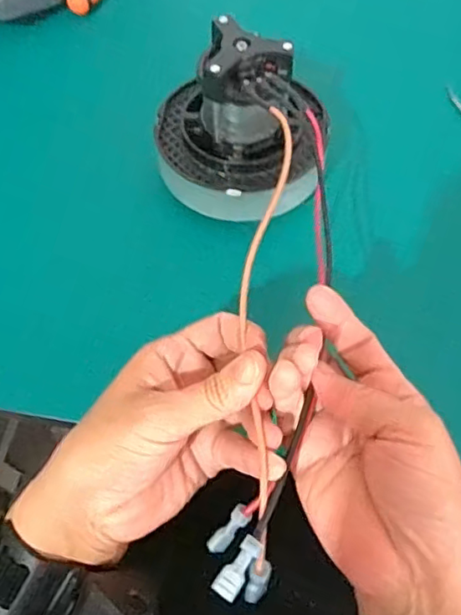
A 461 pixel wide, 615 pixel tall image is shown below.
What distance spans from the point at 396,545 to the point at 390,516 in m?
0.010

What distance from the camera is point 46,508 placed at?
0.256 meters

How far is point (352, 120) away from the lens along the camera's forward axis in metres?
0.478

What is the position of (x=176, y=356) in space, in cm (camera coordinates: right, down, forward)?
(-2.7, 2.4, 28.0)

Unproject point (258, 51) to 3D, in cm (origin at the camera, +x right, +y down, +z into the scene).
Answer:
(1.8, -16.2, 35.8)

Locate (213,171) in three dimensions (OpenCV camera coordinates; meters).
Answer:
(-0.012, -0.096, 0.399)

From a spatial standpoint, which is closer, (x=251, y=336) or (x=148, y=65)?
(x=251, y=336)

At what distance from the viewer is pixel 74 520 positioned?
0.836ft

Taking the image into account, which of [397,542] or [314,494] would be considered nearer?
[397,542]

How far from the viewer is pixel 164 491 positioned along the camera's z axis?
10.52 inches

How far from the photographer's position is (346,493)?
0.780 ft

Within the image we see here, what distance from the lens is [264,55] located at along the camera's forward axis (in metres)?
0.359

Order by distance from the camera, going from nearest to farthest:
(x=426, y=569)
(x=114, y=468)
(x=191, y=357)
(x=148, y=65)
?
(x=426, y=569) → (x=114, y=468) → (x=191, y=357) → (x=148, y=65)

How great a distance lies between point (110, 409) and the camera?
0.851 feet

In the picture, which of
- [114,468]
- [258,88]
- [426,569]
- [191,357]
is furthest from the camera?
[258,88]

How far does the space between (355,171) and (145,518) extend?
1.024ft

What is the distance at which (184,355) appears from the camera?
0.280 m

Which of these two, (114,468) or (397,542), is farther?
(114,468)

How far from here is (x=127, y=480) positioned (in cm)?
24.8

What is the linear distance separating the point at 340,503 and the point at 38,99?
1.910 ft

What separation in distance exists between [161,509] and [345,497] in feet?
0.286

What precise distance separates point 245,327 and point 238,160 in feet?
0.569
